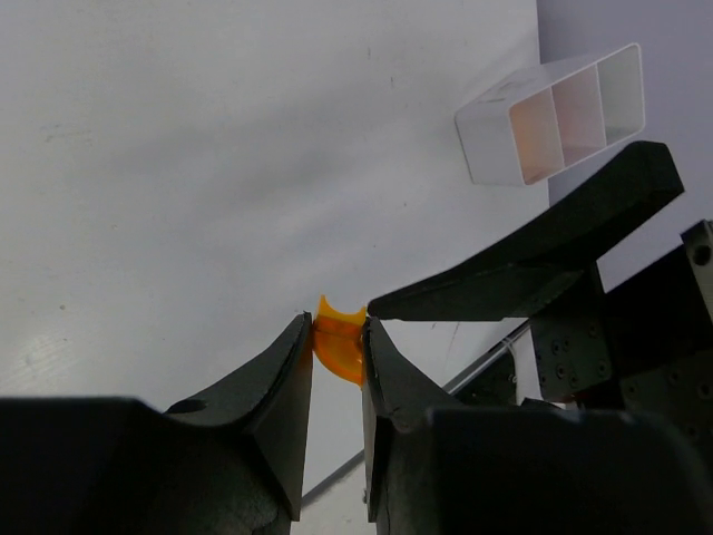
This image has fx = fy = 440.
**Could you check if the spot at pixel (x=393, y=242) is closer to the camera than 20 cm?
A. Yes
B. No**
B. No

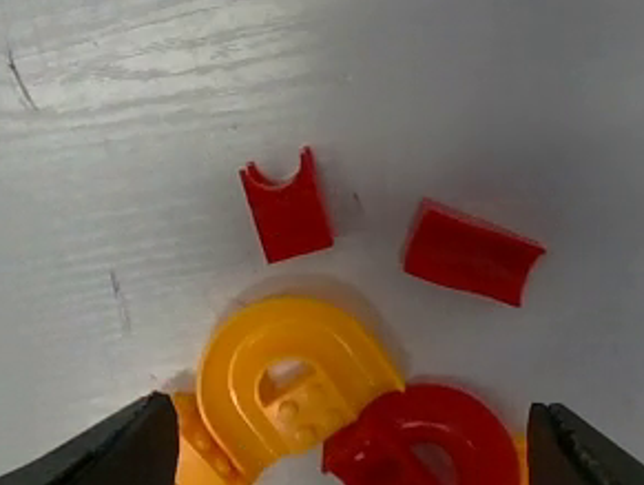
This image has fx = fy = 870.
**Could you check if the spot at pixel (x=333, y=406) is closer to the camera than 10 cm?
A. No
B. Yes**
A. No

